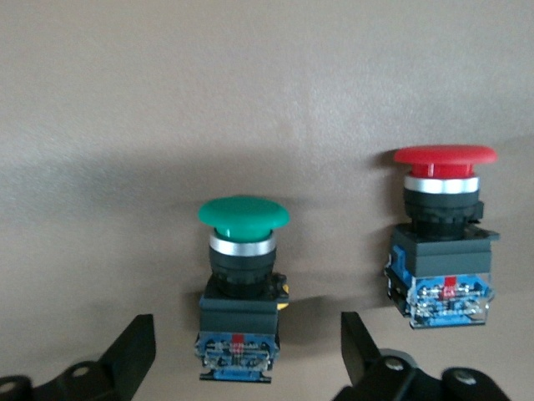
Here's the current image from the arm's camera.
A pointer held at the red button at (438, 160) should indicate the green-capped button at (244, 219). Which way in the image does it aim horizontally, left or right?
left
If the robot turned its wrist camera as little as possible so that the red button at (438, 160) just slipped out of view, would it turn right or left?
left
